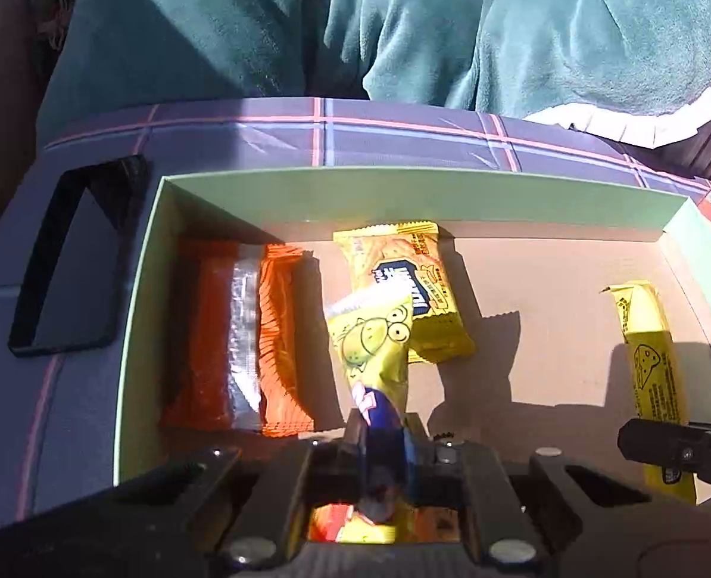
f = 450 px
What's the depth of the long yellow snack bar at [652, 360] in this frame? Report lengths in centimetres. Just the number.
16.8
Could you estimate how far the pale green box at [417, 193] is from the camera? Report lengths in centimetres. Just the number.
25.3
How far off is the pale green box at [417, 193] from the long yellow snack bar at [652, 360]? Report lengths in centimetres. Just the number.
15.8
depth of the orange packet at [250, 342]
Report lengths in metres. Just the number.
0.201
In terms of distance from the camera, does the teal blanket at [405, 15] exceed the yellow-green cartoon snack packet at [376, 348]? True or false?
True
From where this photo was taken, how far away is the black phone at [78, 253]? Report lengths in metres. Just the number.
0.245
